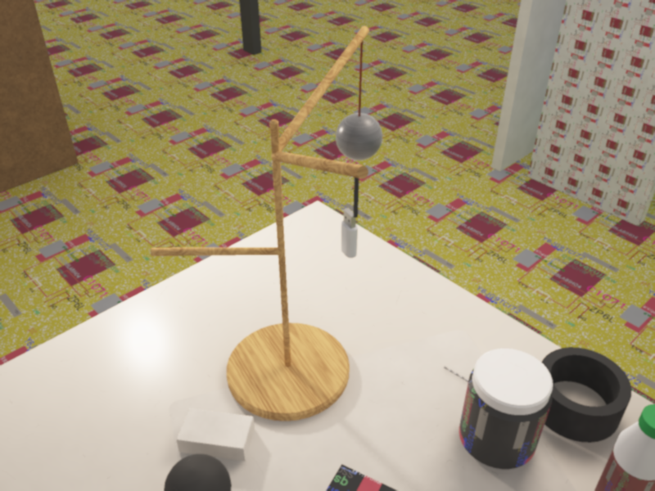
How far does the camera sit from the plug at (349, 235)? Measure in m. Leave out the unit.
0.524
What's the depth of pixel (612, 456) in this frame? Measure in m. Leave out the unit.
0.621
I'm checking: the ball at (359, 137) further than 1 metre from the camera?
No
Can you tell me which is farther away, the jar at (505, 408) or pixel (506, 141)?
pixel (506, 141)
